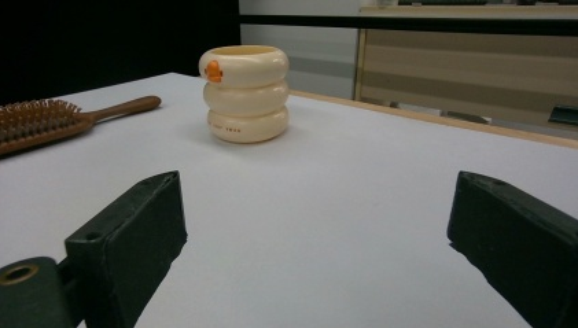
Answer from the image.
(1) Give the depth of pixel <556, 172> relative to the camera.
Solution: 28.7 centimetres.
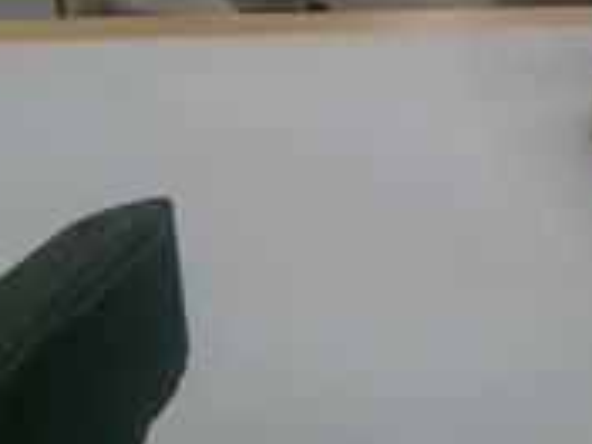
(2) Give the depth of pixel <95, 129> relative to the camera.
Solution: 31.3 centimetres.
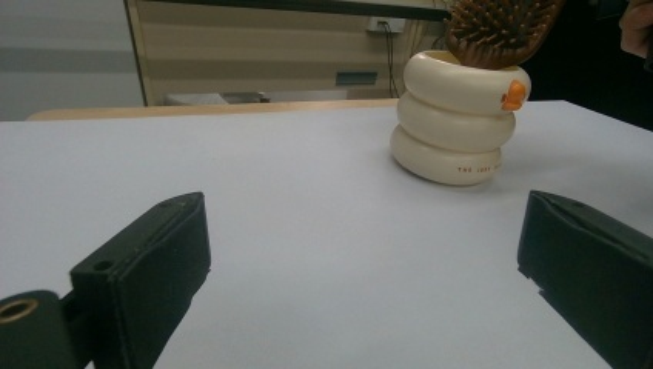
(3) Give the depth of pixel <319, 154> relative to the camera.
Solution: 32.5 centimetres.
